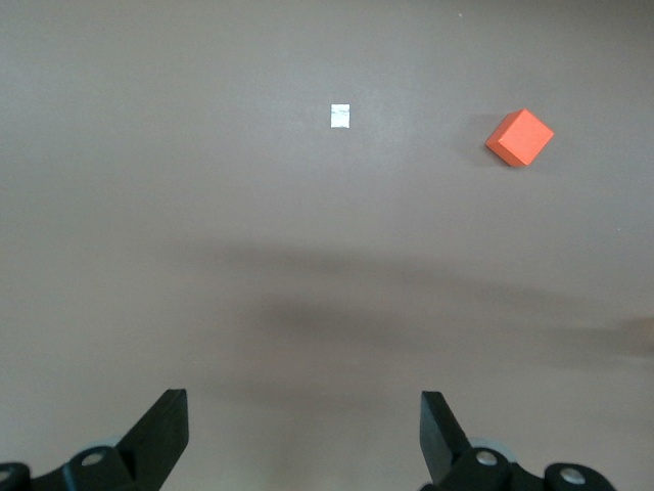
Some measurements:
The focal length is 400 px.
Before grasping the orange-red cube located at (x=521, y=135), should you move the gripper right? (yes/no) Yes.
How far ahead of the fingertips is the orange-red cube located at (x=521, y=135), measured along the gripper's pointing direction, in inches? 12.8
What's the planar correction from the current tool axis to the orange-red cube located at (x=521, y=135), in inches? right by 9.4 and up by 6.8
